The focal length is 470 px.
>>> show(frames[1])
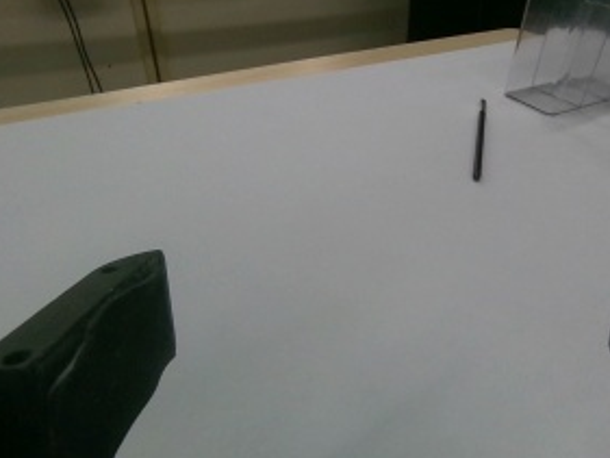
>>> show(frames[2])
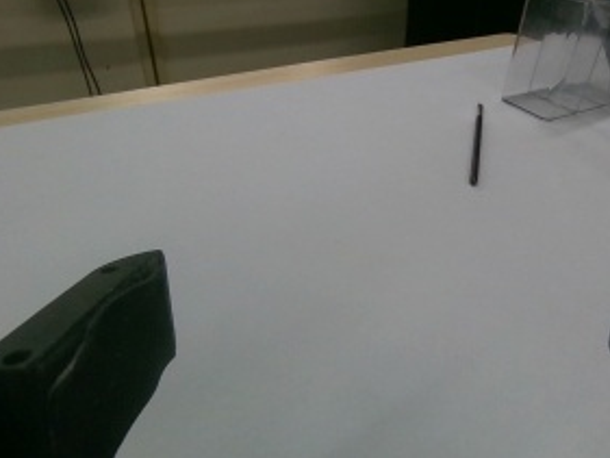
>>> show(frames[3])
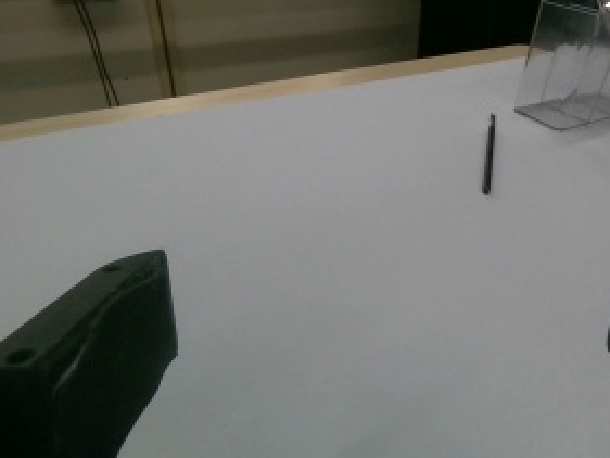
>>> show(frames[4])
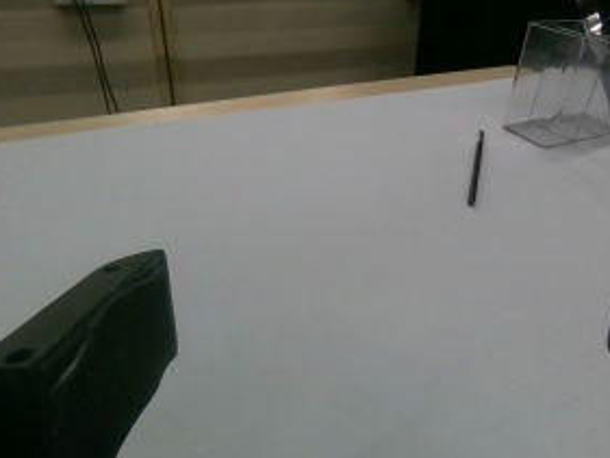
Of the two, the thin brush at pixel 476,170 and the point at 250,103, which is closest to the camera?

The thin brush at pixel 476,170

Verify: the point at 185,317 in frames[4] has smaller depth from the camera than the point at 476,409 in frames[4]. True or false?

False

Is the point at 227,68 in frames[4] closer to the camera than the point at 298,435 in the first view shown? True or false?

False

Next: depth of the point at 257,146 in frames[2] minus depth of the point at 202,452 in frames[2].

Roughly 18.9 centimeters

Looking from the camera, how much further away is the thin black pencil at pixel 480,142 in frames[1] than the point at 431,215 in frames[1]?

Roughly 6.9 centimeters

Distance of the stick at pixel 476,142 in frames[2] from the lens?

Roughly 36.3 centimeters

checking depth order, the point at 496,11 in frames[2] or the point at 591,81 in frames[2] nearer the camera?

The point at 591,81 in frames[2]

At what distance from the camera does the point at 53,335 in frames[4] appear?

Roughly 6.5 centimeters

